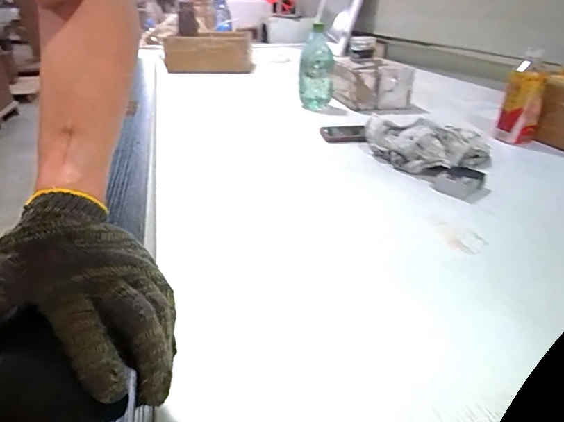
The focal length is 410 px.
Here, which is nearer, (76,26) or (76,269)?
(76,269)

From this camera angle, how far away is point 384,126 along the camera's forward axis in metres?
0.75

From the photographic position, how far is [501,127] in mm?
849

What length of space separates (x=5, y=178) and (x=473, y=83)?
246.9cm

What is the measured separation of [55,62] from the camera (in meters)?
0.33

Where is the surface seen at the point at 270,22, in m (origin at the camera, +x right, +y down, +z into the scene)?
(-0.068, -1.117, 2.454)

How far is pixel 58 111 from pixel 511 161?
714 millimetres

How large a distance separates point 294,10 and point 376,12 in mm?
757

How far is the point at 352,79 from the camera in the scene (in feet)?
3.41

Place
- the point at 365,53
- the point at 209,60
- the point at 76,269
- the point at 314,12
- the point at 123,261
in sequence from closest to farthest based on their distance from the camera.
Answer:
the point at 76,269, the point at 123,261, the point at 365,53, the point at 209,60, the point at 314,12

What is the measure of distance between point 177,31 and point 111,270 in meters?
1.54

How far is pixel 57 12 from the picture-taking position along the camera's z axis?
0.31m

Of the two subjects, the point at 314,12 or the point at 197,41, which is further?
the point at 314,12

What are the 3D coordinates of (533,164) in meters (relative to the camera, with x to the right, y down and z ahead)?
(0.436, -0.081, 0.719)

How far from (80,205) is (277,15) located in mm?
2430

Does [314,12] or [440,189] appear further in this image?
[314,12]

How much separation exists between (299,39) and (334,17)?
0.49 metres

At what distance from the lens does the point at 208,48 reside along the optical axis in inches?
60.21

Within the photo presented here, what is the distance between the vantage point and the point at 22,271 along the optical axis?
0.865 ft

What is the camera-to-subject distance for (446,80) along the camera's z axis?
1462mm

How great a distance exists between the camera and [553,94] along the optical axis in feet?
2.47

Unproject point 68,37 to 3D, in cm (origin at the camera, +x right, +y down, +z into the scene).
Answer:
(-16.3, -13.2, 31.6)

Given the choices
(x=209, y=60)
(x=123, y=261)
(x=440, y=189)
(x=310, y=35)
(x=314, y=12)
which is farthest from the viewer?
(x=314, y=12)
